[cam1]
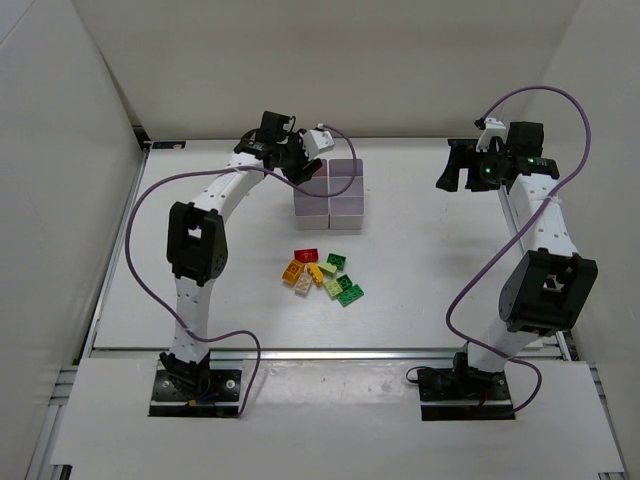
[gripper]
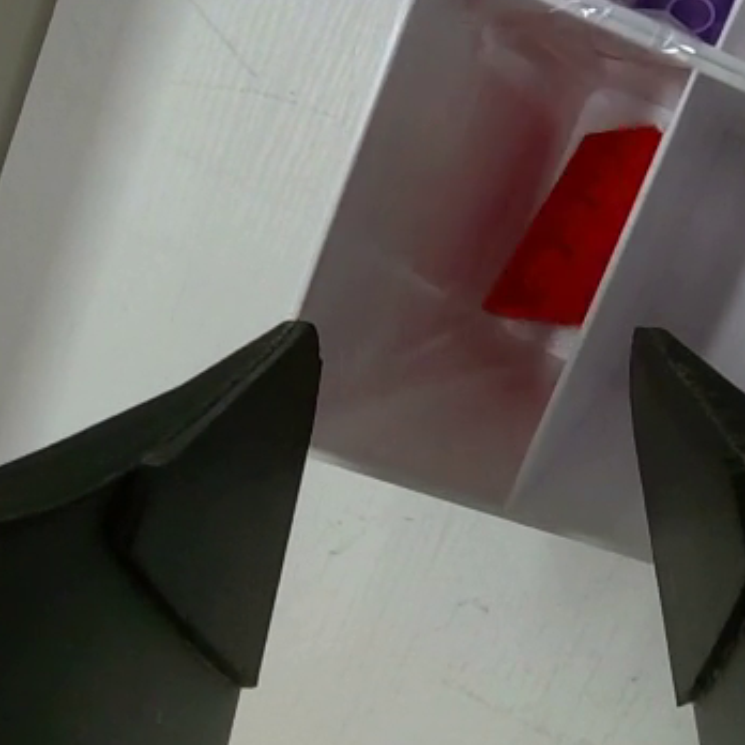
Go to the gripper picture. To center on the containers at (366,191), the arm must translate left.
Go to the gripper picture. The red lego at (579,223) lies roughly 0.114m from the fingertips.
